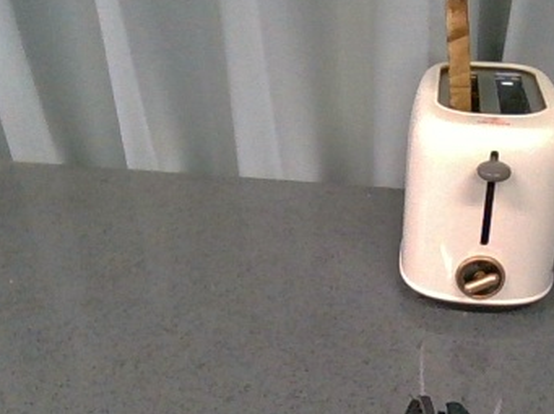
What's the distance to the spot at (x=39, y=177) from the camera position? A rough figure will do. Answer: 88 cm.
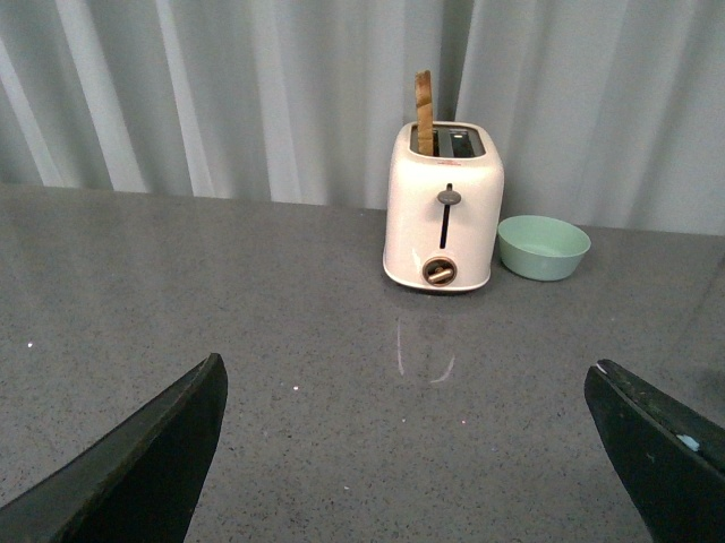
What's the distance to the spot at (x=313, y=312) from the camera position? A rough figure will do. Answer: 53 cm.
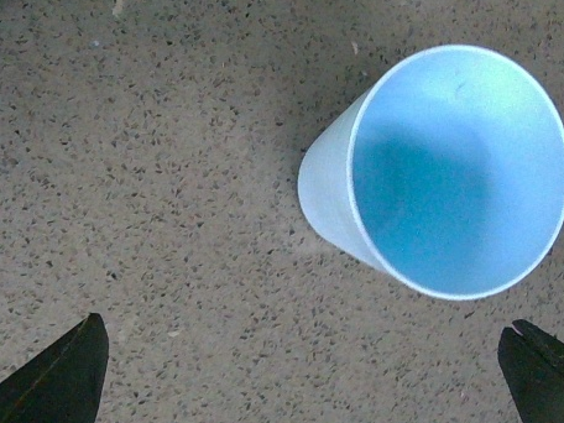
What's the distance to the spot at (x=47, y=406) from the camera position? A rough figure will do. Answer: 7 cm.
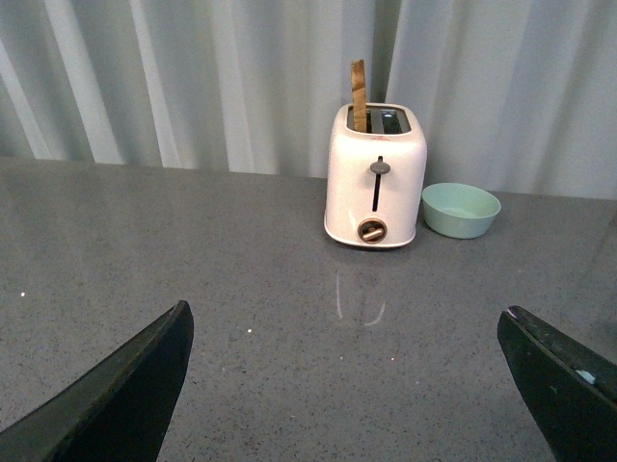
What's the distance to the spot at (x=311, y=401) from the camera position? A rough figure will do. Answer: 35 cm.
